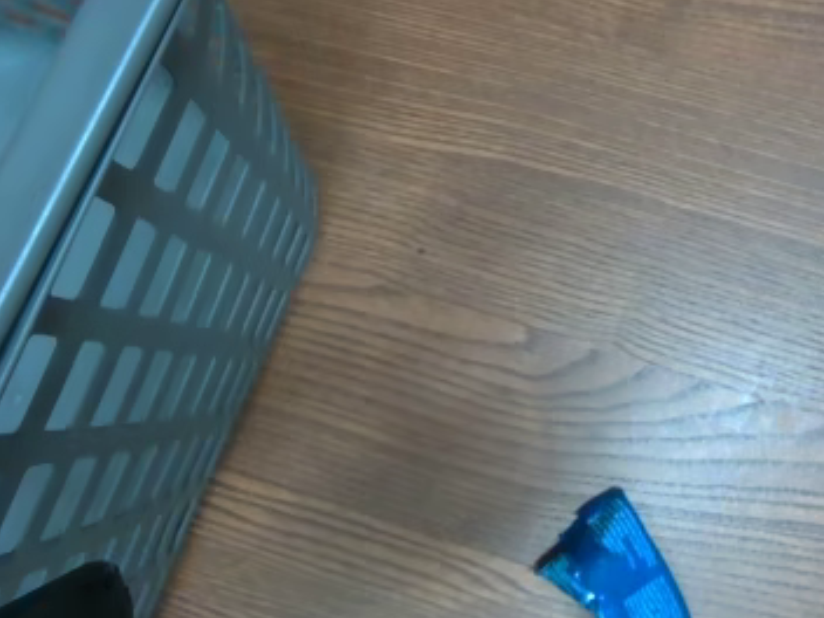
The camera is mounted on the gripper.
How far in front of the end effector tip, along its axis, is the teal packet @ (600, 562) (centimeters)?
22.2cm from the fingertips.
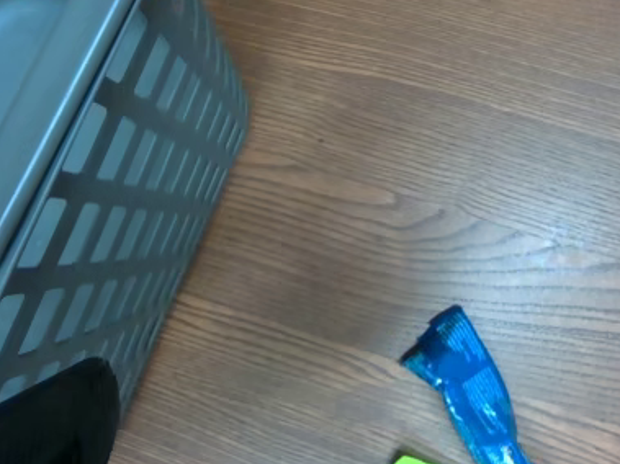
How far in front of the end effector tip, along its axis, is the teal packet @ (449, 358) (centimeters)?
22.2cm from the fingertips.
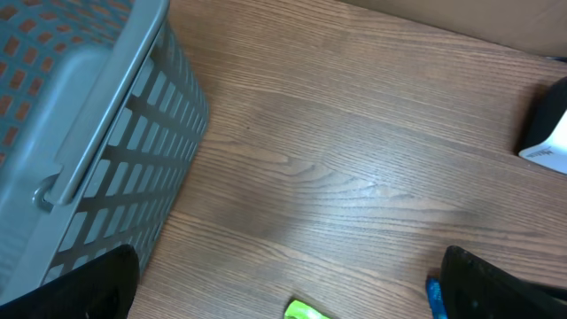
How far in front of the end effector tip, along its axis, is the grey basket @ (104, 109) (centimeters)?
7.6cm from the fingertips.
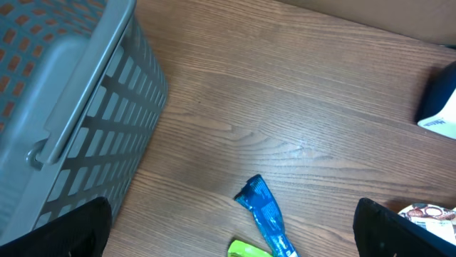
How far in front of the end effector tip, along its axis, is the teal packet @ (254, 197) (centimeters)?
22.2cm from the fingertips.
